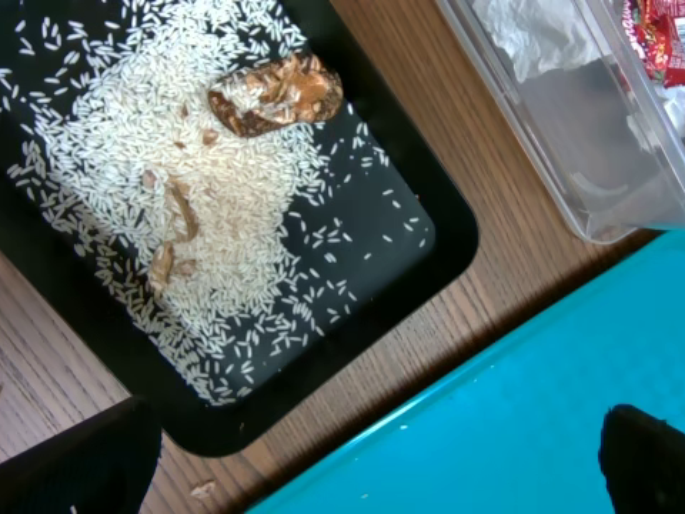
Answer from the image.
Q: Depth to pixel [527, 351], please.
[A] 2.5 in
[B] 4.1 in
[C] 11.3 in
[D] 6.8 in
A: C
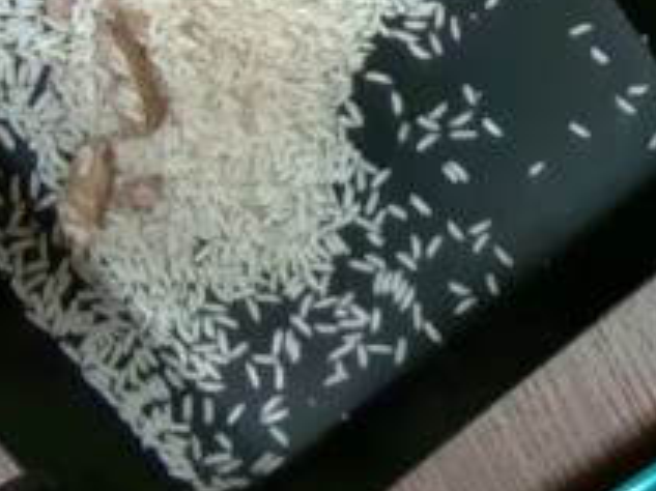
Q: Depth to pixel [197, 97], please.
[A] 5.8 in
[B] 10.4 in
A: B
